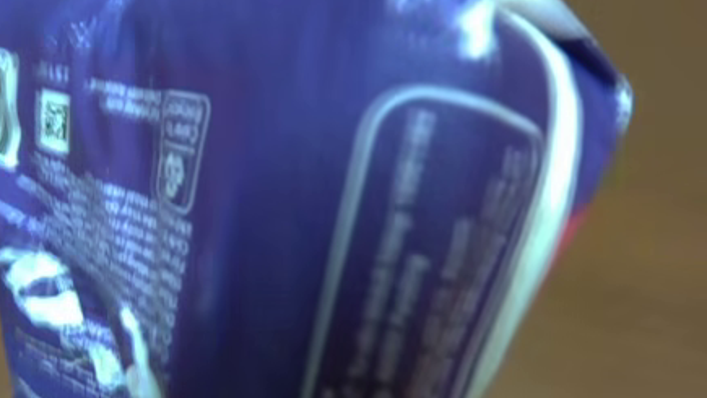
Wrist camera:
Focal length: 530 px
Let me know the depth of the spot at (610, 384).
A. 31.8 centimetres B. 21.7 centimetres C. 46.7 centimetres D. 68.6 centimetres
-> C.
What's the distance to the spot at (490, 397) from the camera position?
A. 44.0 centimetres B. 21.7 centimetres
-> A.
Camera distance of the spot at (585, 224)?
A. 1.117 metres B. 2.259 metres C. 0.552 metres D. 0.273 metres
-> C.
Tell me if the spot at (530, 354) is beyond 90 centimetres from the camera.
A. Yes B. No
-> B.
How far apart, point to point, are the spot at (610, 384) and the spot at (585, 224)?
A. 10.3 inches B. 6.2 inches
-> B.
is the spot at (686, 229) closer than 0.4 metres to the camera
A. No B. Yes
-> A.
